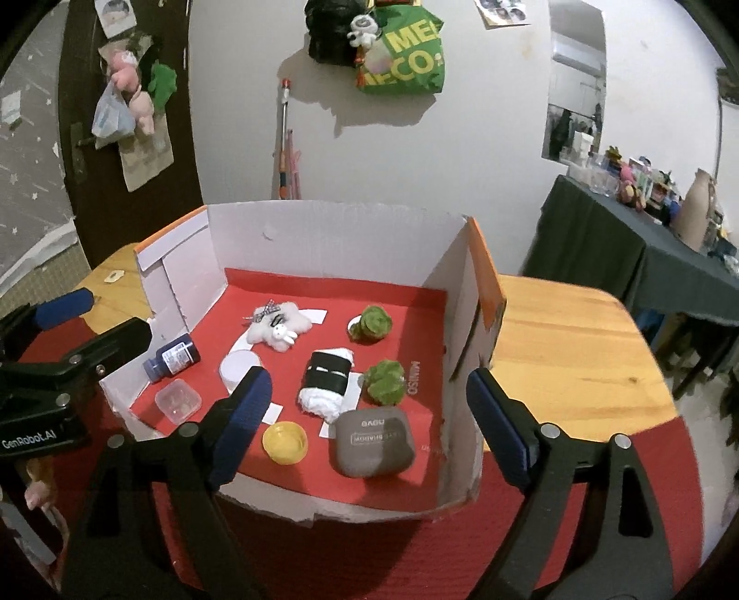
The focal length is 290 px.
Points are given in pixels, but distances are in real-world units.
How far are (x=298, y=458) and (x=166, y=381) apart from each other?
152mm

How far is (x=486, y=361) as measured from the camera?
0.14 m

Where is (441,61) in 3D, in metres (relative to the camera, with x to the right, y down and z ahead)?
(0.259, -0.821, 0.730)

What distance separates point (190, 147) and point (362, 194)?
39.94 inches

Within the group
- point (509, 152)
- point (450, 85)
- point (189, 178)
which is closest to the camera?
point (450, 85)

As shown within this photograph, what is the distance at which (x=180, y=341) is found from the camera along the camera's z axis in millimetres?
224

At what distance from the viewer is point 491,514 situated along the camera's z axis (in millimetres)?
133

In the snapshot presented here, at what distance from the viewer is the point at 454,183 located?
112.7cm

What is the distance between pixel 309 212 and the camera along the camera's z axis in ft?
0.88

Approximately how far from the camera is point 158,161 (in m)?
0.99

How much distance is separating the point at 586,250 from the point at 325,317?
92.2 centimetres

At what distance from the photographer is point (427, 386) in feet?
0.72

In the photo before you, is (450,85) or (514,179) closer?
(450,85)

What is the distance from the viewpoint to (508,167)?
1.02 m

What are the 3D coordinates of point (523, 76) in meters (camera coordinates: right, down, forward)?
(0.620, -0.864, 0.755)

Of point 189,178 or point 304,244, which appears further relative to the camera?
point 189,178

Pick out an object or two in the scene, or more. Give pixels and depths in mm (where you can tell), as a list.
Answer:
- dark side table (647,259)
- grey case (372,441): 160 mm
- banded white roll (328,379): 209 mm
- yellow cap (284,442): 173 mm

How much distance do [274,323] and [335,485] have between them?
0.17m
